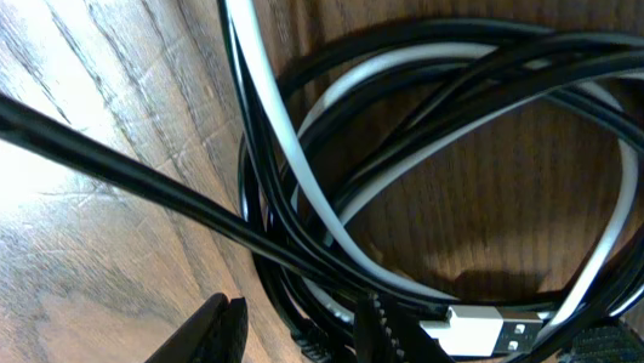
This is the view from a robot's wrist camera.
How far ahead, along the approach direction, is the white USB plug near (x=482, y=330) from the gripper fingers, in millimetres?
~9 millimetres

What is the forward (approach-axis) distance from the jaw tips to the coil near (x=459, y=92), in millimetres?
~7 millimetres

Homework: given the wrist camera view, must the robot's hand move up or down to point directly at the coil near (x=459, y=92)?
Up

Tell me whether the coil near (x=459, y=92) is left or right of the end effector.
Right

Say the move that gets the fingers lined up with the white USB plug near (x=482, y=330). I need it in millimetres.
51 millimetres right, then 14 millimetres down

